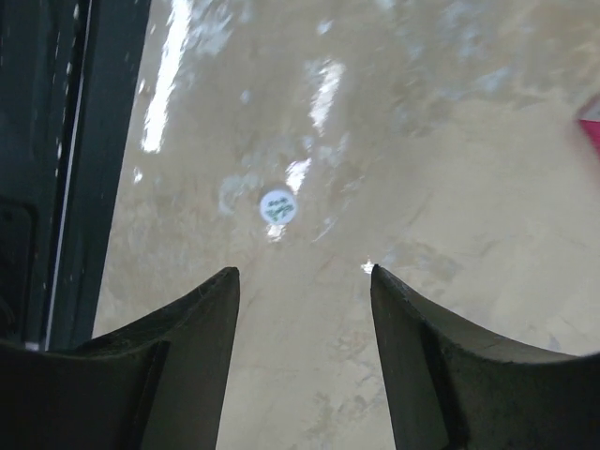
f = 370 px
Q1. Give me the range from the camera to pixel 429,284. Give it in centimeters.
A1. around 34.2 cm

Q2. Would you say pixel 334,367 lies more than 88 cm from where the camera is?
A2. no

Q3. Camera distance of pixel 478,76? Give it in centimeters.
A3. around 27.1 cm

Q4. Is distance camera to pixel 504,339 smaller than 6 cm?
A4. no

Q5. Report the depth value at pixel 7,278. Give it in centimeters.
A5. around 27.9 cm

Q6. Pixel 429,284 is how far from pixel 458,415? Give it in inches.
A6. around 11.5 in

